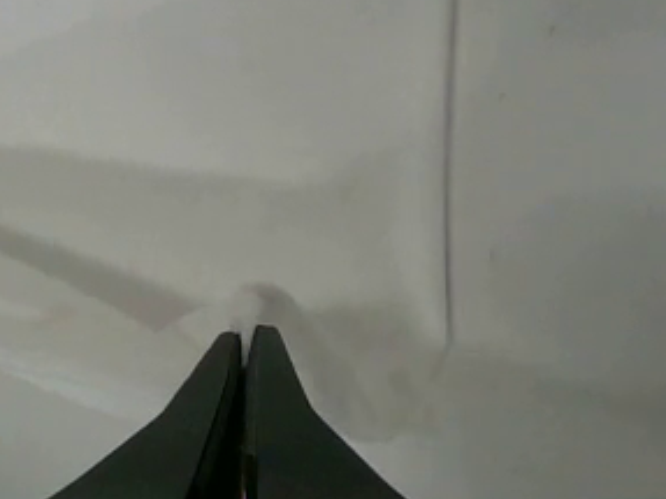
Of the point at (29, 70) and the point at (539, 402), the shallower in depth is the point at (539, 402).
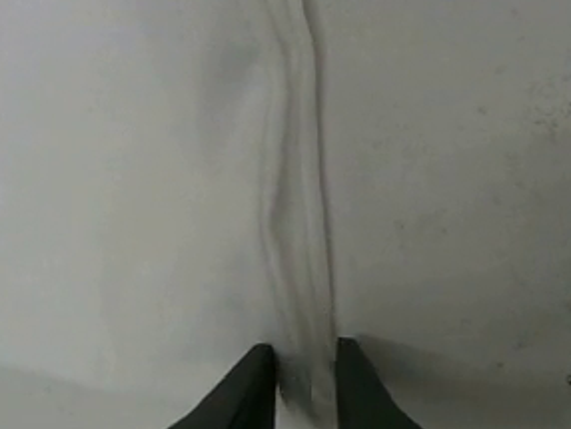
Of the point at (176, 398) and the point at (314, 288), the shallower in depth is the point at (314, 288).
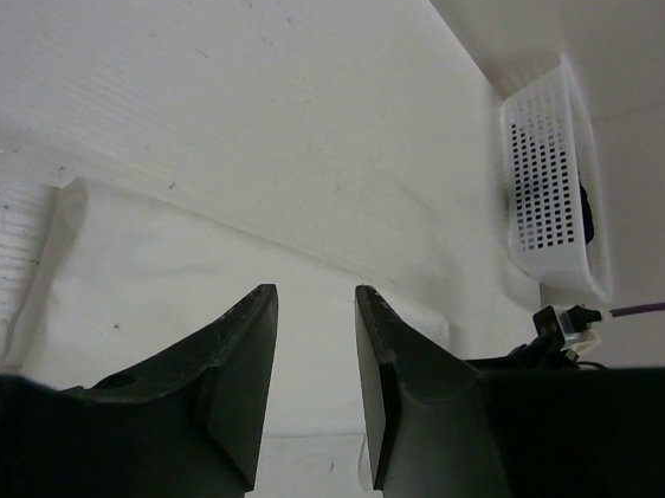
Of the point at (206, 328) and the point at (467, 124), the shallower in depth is the point at (206, 328).
